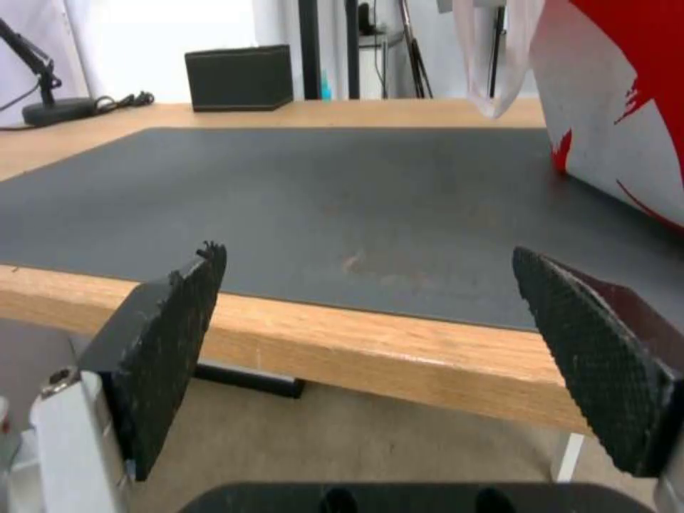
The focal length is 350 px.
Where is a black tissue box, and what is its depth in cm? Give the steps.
Location: (241, 79)
Edge pixels: (190, 84), (291, 76)
Size in the image = √((291 − 190)² + (84 − 76)²) = 101 px
Physical size ≈ 22.2 cm
Depth = focal length × physical size ÷ size in the image = 350 × 22.2 ÷ 101 = 76.9 cm
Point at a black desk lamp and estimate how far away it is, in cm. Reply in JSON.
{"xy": [53, 111], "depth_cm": 78.1}
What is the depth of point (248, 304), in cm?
25.5
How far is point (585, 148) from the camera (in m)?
0.33
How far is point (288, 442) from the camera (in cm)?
111.5
